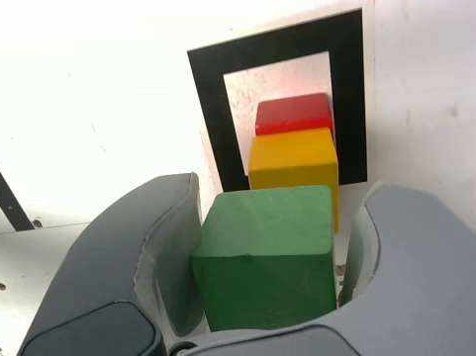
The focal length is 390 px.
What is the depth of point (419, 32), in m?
0.20
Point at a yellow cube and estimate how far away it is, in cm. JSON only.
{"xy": [293, 160], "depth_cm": 17.8}
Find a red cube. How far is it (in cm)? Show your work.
Pixel: (293, 113)
Endpoints: (256, 114), (332, 114)
Size in pixels = 332 - 256 = 76 px
True size ≈ 4.2 cm
Distance from the camera = focal length * true size / size in pixels = 390 * 4.2 / 76 = 21.6 cm
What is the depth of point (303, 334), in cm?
6.1
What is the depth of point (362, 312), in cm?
6.3
